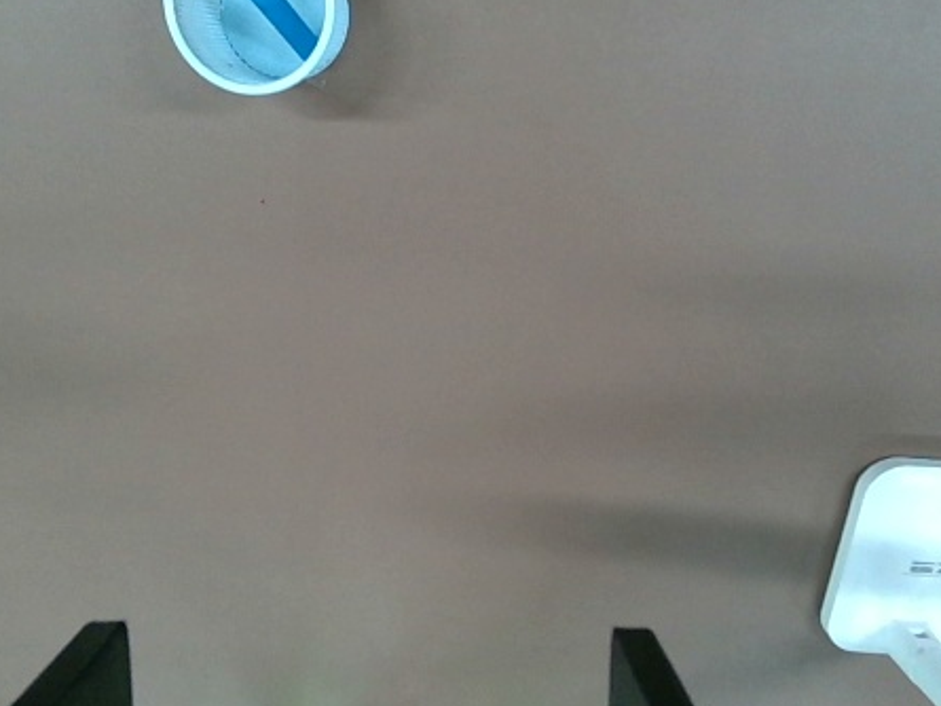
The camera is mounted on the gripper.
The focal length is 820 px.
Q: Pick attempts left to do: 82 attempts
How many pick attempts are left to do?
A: 82 attempts
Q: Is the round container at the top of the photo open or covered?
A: Open at the top
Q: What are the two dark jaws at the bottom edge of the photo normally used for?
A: They are used to grip and pick up objects.
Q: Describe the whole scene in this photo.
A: The camera looks down on a plain brownish-grey surface with soft shadows across it. A round, light blue container with a blue strip inside sits at the top left, and a white object with rounded corners is partly in view at the lower right. Two dark gripper jaws show at the bottom edge.
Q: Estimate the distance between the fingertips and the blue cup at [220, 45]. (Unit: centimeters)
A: 42.5 cm
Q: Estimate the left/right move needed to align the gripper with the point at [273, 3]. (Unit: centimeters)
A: left by 7.5 cm
